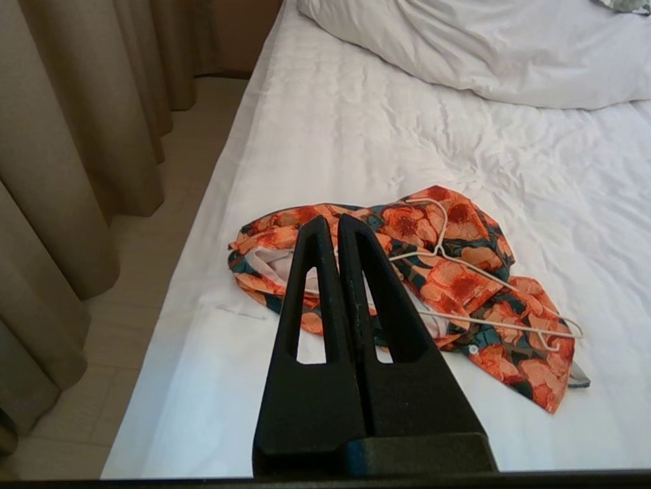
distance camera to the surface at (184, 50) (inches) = 74.5
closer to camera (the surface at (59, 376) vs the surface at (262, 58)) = surface at (59, 376)
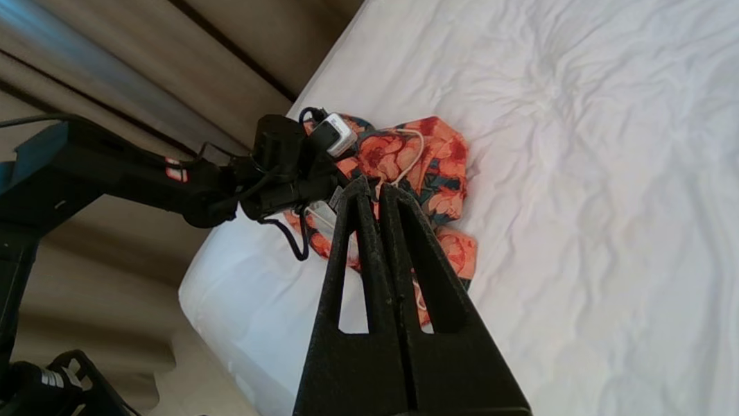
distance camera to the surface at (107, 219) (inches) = 51.3
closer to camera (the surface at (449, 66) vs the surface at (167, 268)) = surface at (449, 66)
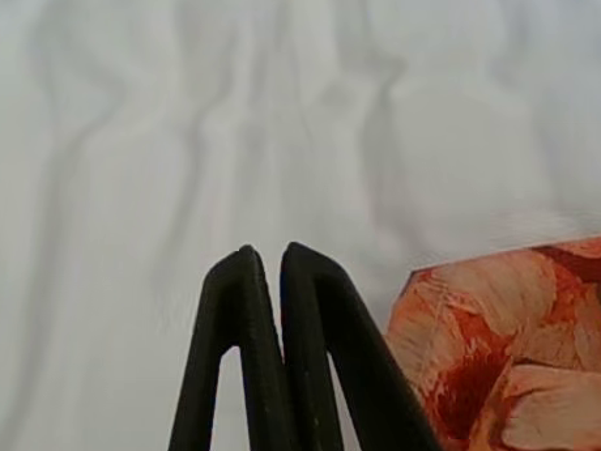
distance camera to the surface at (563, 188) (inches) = 12.9
